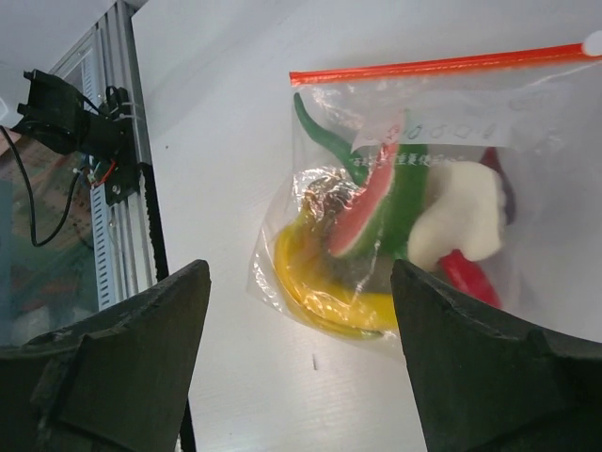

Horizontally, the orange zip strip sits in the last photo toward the right.
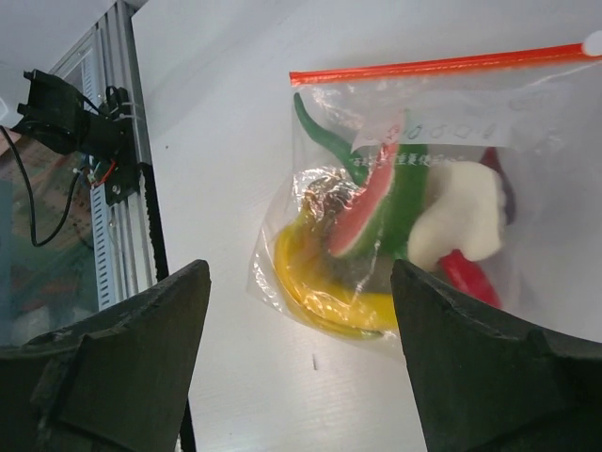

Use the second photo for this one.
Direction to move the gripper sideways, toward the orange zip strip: right.
